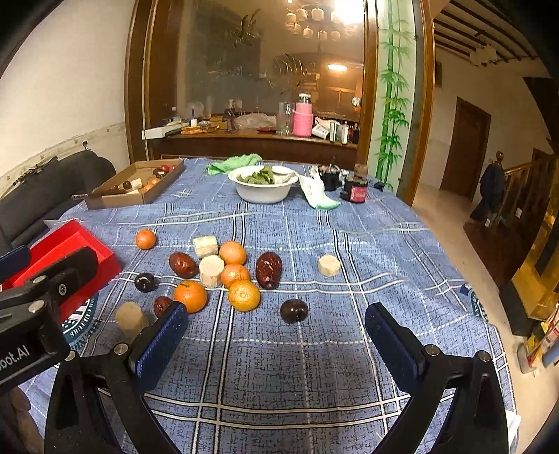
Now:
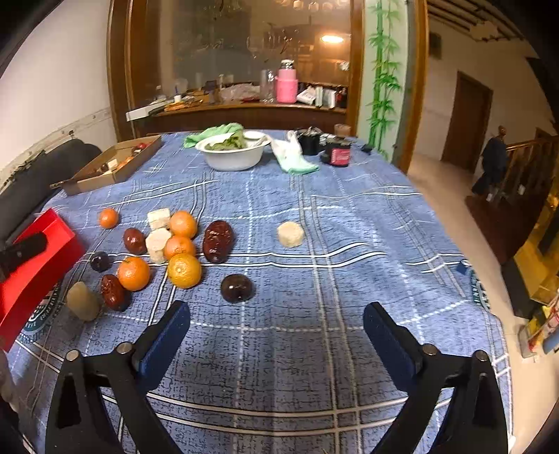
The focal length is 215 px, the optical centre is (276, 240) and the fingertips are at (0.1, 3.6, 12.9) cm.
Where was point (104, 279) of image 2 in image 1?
[160, 301]
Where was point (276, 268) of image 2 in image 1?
[321, 294]
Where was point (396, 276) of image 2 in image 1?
[416, 298]
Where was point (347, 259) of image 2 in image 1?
[377, 286]
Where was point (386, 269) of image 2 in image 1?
[409, 293]
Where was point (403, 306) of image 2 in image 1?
[421, 321]
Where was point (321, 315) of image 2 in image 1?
[361, 330]
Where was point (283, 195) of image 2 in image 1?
[319, 231]
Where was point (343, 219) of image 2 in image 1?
[370, 253]
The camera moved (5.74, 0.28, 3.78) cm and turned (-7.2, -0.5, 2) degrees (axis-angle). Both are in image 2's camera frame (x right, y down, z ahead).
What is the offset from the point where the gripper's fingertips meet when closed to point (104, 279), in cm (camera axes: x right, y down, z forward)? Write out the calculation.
Same point in image 1: (160, 301)
Lens distortion: too large to triangulate
Depth ≈ 16.4 cm
Right of the camera ≈ -17.4 cm
Down from the camera ≈ 4.0 cm
From the fingertips = (right, down, depth) - fingertips = (-17.4, 4.0, 16.4) - (0.1, 3.6, 12.9) = (-17.5, 0.4, 3.5) cm
Would the fingertips close on that exact spot? no
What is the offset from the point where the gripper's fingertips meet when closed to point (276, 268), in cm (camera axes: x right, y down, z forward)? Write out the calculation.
Same point in image 1: (321, 294)
Lens distortion: small
Corrected for the turn = (321, 294) rotated by (7.2, 0.5, -2) degrees = (323, 265)
Shift in x = 323 - 276 = 47 px
Pixels from centre = 323 - 276 = 47 px
Depth = (focal length · move right - pixels from centre · move ahead) / shift = (215 · 5.74 - 47 · 3.78) / 47 = (1234.1 - 177.66) / 47 = 1056.44 / 47 = 22.5 cm
Right of the camera = (x - centre x) · depth / focal length = (276 - 276) · 22.5 / 215 = 0.0 cm
Down from the camera = (y - centre y) · depth / focal length = (268 - 240) · 22.5 / 215 = 2.9 cm
From the fingertips = (right, down, depth) - fingertips = (0.0, 2.9, 22.5) - (0.1, 3.6, 12.9) = (-0.1, -0.7, 9.6) cm
Would the fingertips close on that exact spot? no
